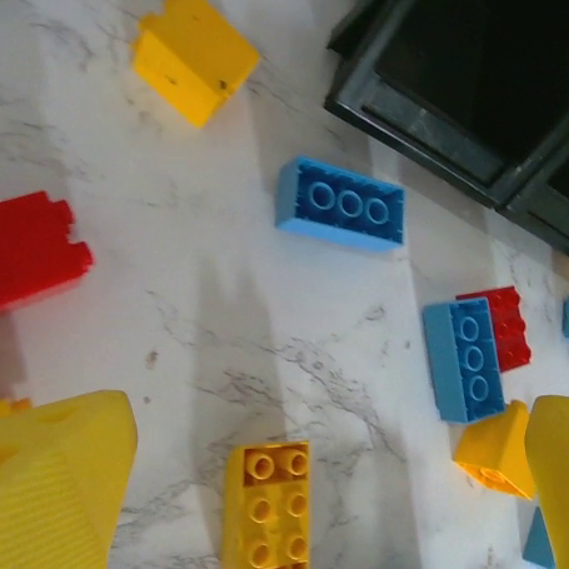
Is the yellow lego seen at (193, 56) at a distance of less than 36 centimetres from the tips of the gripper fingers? Yes
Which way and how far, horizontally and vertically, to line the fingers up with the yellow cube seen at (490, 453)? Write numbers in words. Eight centimetres to the right, fourteen centimetres down
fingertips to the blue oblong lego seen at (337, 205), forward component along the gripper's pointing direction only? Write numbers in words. Fifteen centimetres
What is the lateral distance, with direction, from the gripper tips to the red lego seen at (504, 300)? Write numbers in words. Ten centimetres to the right
